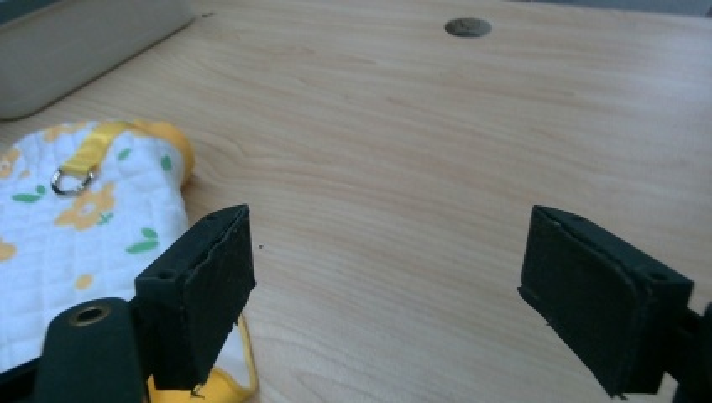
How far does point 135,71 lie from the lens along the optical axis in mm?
386

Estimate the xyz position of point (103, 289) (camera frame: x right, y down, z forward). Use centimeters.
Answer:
(-10.6, 3.7, 15.3)

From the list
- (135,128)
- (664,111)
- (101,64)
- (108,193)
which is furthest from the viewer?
(101,64)

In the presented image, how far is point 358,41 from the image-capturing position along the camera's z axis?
0.389 m

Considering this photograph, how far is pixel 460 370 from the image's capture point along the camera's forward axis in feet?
0.540

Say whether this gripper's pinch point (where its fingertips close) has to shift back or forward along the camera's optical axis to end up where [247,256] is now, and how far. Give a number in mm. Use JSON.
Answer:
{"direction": "back", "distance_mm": 20}

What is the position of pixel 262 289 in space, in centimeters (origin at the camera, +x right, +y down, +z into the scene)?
(-5.1, 4.9, 20.0)

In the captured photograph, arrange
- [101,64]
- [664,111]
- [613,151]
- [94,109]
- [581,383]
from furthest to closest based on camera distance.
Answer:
1. [101,64]
2. [94,109]
3. [664,111]
4. [613,151]
5. [581,383]

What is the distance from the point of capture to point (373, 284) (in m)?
0.197

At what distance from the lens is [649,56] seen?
325 millimetres

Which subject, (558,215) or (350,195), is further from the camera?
(350,195)

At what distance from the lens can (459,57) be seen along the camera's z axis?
1.145 feet

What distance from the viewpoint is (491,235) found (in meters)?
0.211

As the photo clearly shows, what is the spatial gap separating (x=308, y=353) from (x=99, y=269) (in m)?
0.100

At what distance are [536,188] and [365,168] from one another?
4.43 inches

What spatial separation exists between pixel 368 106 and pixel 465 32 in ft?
0.534

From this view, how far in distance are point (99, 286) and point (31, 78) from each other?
296 mm

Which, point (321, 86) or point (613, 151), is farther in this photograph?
point (321, 86)

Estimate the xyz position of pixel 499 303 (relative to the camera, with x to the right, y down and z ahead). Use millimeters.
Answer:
(73, 52, 184)

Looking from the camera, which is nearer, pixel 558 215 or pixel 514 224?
pixel 558 215

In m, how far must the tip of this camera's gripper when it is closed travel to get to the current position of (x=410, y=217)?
0.116

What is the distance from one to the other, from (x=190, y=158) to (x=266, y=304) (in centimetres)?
11.3

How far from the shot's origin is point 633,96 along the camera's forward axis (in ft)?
0.945

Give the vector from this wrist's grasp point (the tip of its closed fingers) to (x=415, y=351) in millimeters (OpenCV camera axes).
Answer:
(20, 64, 59)

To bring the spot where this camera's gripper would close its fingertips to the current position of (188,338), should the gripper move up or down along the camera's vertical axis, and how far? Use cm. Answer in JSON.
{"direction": "down", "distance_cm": 1.8}

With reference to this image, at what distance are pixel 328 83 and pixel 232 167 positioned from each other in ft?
0.414

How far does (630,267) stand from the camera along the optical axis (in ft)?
0.214
